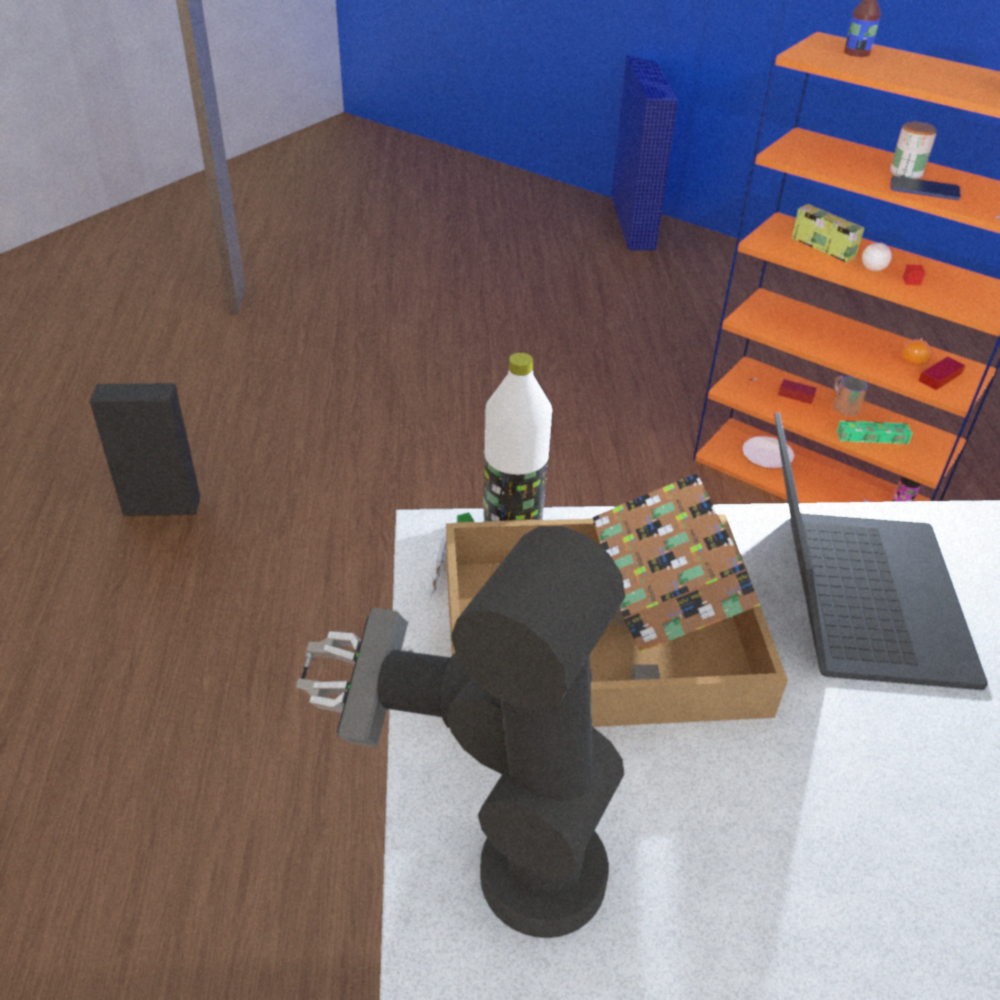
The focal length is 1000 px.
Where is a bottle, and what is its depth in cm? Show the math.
Location: (516, 446)
Opposite edges: (485, 436), (548, 438)
Size in the image = √((548 - 485)² + (438 - 436)²) = 63 px
Real size ≈ 8.4 cm
Depth = focal length × real size / size in the image = 1000 × 8.4 / 63 = 133.3 cm
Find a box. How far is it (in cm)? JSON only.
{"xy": [674, 563], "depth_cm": 122.6}
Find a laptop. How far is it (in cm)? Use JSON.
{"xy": [880, 598], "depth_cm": 140.2}
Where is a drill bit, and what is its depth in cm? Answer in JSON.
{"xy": [438, 566], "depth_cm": 142.8}
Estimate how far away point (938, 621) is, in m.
1.37
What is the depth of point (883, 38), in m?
3.38
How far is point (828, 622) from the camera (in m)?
1.37
